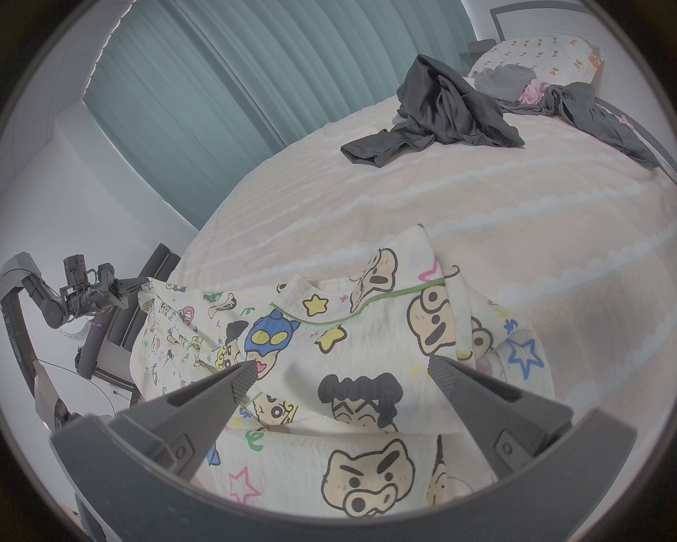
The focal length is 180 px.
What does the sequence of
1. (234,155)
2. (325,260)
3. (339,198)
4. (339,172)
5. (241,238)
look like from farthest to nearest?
(234,155)
(241,238)
(339,172)
(339,198)
(325,260)

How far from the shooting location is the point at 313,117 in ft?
3.62

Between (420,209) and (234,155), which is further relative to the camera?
(234,155)

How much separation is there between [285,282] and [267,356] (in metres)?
0.10

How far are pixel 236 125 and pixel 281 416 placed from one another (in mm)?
1832

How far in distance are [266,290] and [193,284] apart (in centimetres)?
33.5

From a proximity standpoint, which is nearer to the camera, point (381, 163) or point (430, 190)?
point (430, 190)

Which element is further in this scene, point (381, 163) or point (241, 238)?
point (241, 238)

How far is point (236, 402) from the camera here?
6.8 centimetres

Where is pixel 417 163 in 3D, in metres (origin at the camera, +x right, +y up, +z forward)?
(0.116, 0.158, 0.231)

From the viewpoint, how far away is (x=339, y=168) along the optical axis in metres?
0.34

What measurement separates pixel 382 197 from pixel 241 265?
25.9cm

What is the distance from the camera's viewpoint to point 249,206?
532mm

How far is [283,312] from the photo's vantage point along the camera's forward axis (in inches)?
5.89

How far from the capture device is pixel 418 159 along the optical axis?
234 millimetres

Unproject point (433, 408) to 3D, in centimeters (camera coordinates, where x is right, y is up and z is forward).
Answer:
(5.3, -7.6, 8.0)

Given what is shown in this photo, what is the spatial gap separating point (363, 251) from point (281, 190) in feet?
1.23

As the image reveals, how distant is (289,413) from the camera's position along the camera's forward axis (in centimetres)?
11.1

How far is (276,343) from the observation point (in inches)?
5.13

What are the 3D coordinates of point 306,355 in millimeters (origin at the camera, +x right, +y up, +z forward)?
(-21, -55, 114)

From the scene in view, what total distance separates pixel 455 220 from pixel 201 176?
220.7 cm

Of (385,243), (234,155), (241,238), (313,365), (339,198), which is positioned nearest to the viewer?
(313,365)

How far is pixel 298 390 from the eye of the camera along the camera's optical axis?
10.2 cm
